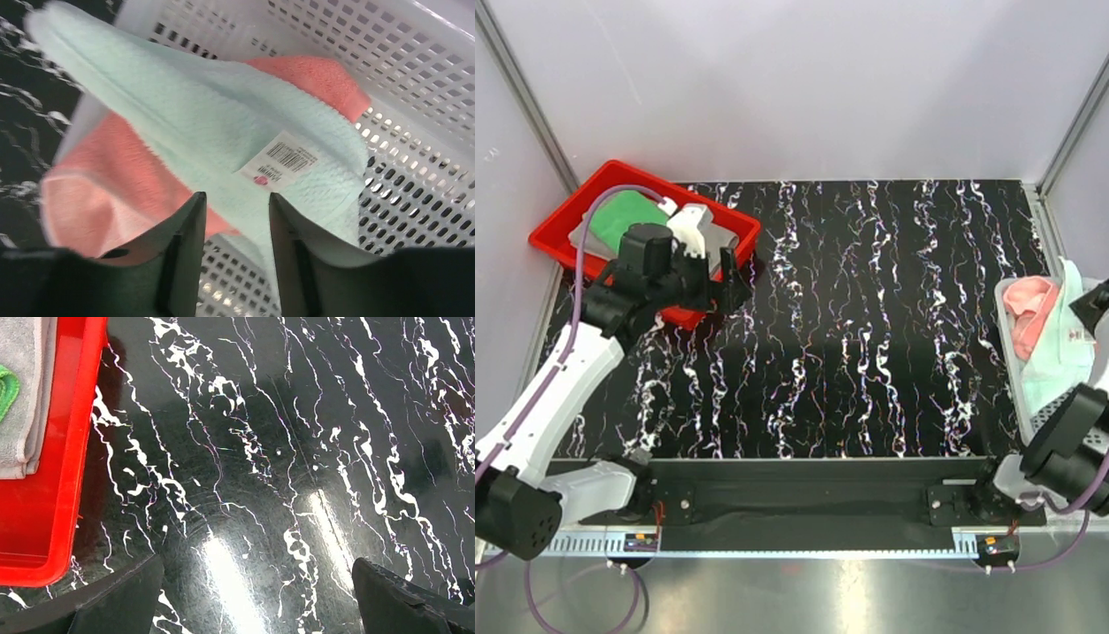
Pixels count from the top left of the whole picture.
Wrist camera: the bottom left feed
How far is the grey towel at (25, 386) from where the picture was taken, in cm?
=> 30.2 cm.
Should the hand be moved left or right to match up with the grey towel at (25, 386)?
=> Left.
